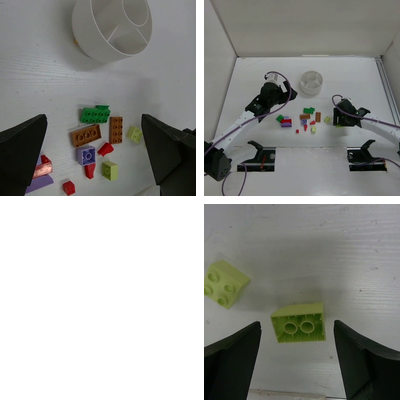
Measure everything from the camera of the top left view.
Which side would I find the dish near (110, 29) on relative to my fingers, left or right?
right
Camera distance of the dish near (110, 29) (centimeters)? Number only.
28
